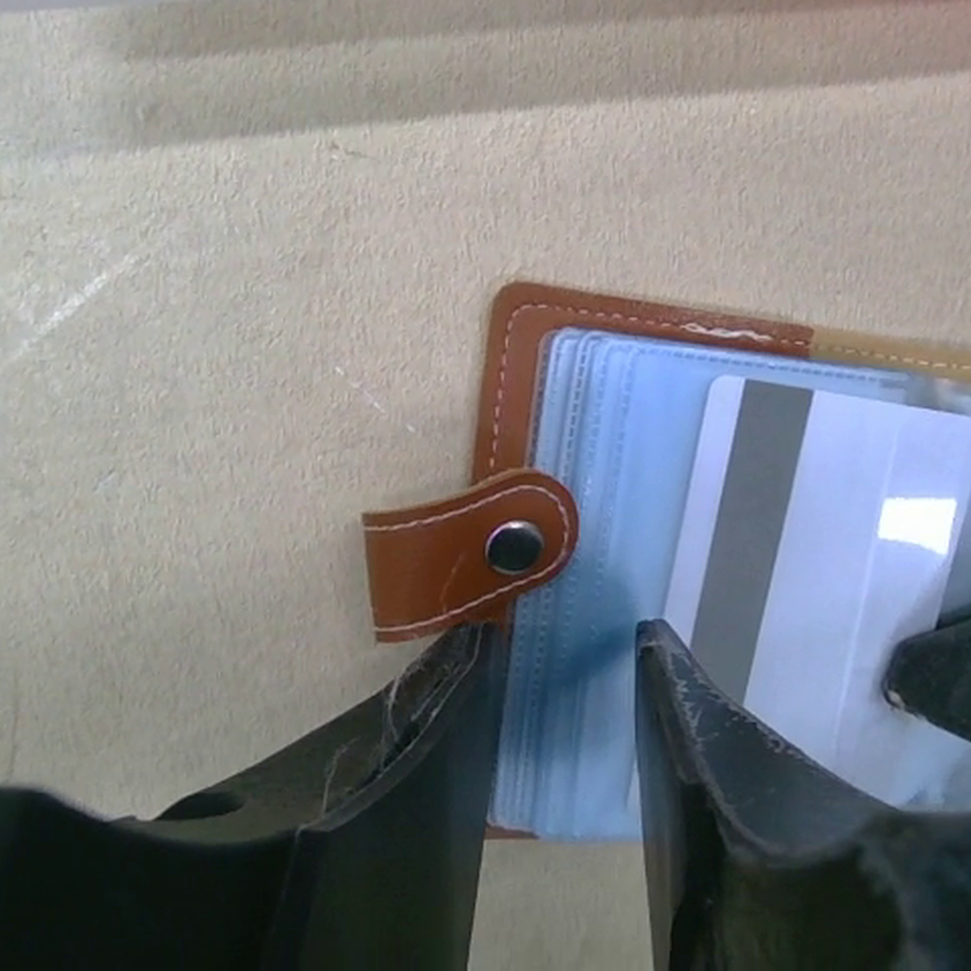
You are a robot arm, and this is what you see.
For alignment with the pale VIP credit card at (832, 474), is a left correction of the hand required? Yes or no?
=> no
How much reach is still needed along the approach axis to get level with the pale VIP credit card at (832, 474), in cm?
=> 3.2 centimetres in the pointing direction.
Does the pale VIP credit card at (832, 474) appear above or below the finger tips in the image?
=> The pale VIP credit card at (832, 474) appears above the finger tips in the image.
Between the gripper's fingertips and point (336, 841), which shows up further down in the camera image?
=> In the camera image, point (336, 841) appears further down.
